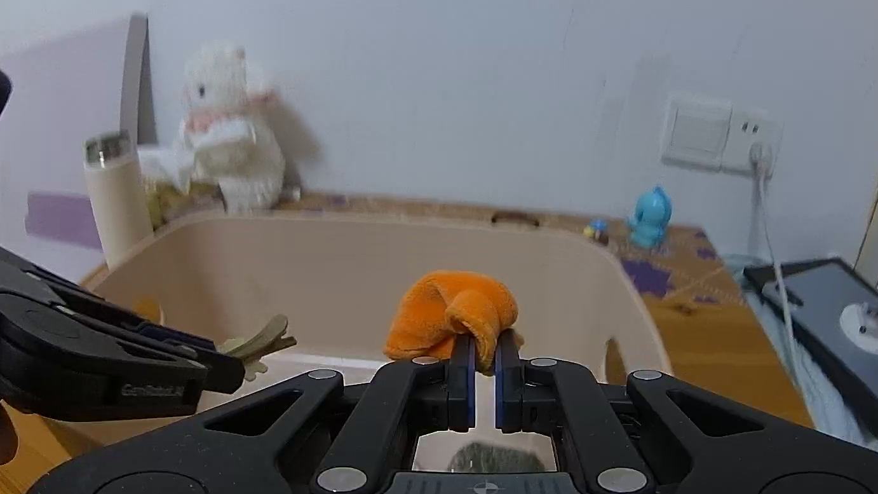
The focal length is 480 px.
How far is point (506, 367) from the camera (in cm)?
10.6
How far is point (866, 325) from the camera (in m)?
0.445
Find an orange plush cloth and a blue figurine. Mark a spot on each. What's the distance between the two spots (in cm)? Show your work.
Orange plush cloth: at (450, 302), depth ≈ 13.3 cm
Blue figurine: at (652, 217), depth ≈ 53.4 cm
Difference across the image ≈ 20.5 cm
Depth difference = 53.4 - 13.3 = 40.1 cm
Straight-line distance = sqrt(difference across the image^2 + depth difference^2) = sqrt(20.5^2 + 40.1^2) = 45.0 cm
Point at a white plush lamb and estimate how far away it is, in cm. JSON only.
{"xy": [225, 130], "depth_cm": 49.5}
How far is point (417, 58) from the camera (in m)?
0.561
